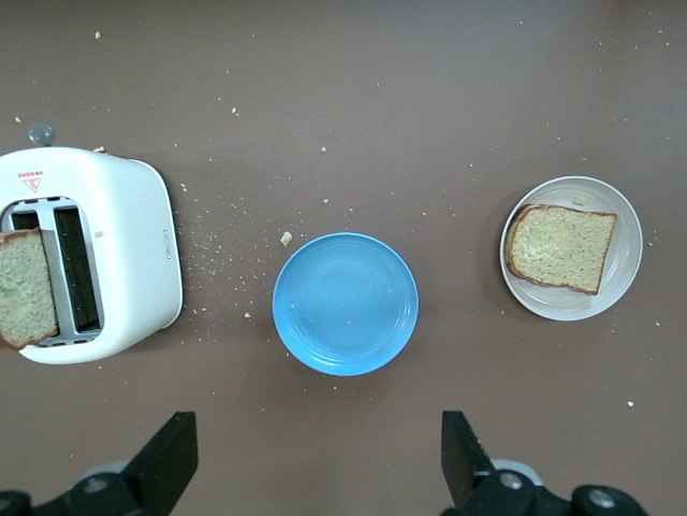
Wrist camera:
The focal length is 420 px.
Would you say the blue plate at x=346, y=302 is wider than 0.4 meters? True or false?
false
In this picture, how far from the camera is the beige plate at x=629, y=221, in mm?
564 millimeters
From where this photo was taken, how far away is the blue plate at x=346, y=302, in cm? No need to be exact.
58 centimeters
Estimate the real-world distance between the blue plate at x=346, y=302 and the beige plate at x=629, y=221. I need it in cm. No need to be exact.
40 centimeters
